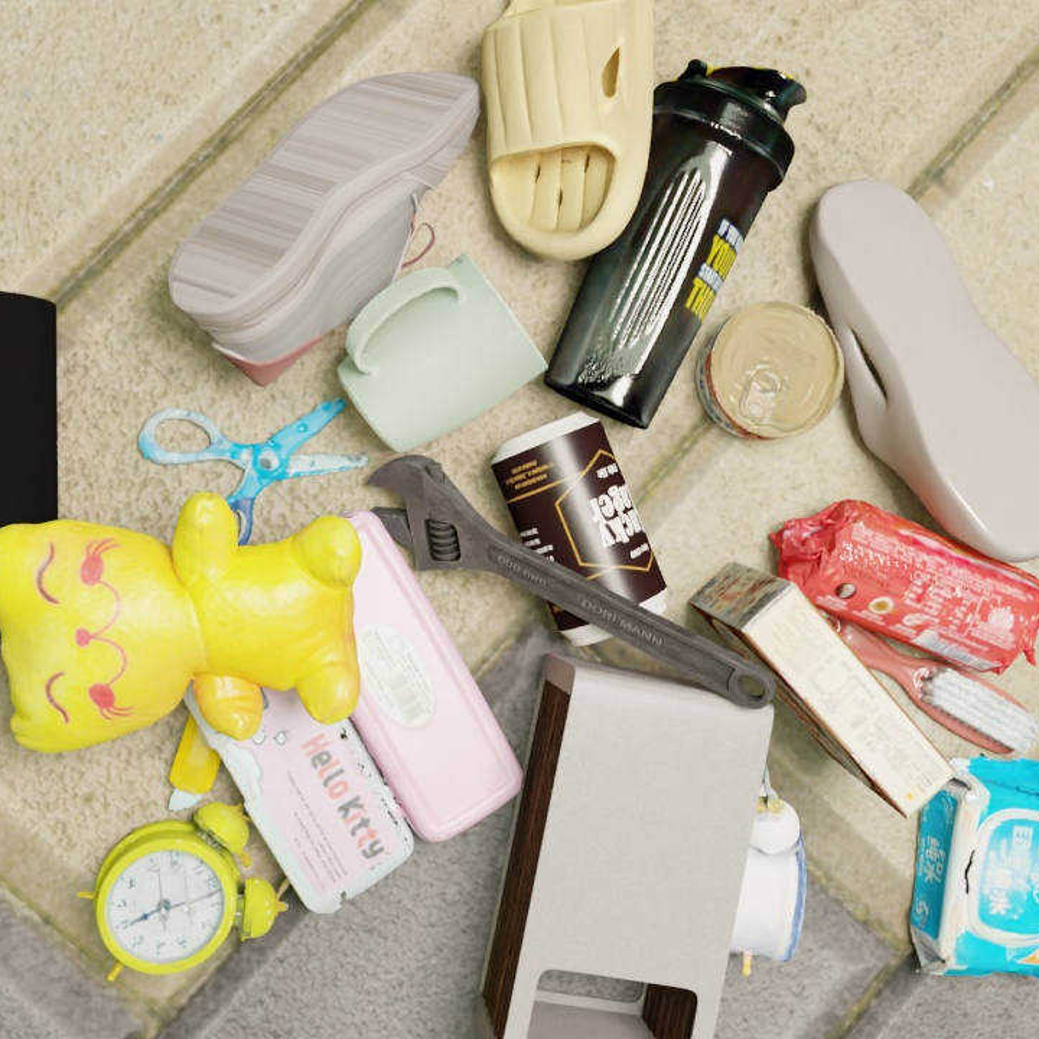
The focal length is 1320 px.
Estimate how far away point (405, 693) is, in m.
0.758
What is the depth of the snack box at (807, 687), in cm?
78.2
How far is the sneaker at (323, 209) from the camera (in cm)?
77.7
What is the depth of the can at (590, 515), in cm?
79.7
